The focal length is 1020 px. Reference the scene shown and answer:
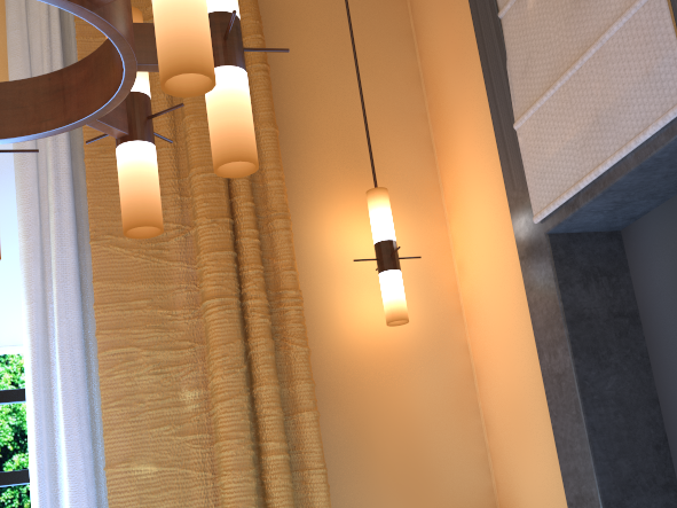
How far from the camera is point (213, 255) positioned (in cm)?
365

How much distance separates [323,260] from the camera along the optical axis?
402cm

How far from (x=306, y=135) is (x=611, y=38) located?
5.05 ft

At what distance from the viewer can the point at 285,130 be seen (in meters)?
4.16

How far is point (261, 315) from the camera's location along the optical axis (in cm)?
363

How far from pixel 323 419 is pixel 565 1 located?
5.63 ft

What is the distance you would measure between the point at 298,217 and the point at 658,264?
1.43m

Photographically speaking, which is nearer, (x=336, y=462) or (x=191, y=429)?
(x=191, y=429)

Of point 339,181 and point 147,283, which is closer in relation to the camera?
point 147,283

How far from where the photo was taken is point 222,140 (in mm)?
1923

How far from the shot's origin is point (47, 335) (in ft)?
11.6

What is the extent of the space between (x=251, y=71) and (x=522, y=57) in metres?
1.09

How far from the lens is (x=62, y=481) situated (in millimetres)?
3377

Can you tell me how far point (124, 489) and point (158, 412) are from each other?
0.92 ft

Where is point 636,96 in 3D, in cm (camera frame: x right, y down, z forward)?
(84, -44, 285)

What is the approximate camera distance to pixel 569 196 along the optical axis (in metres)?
3.20

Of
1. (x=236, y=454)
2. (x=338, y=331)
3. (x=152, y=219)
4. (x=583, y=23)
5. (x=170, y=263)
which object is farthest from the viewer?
(x=338, y=331)

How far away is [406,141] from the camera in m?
4.30

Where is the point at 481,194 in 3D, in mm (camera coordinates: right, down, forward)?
(553, -230, 3919)

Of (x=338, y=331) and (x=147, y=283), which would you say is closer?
(x=147, y=283)

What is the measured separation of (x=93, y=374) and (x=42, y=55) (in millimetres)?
1214

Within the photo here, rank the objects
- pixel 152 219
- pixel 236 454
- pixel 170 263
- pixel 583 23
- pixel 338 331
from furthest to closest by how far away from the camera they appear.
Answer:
1. pixel 338 331
2. pixel 170 263
3. pixel 236 454
4. pixel 583 23
5. pixel 152 219

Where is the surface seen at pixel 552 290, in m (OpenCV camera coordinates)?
(0.71, 0.12, 3.36)
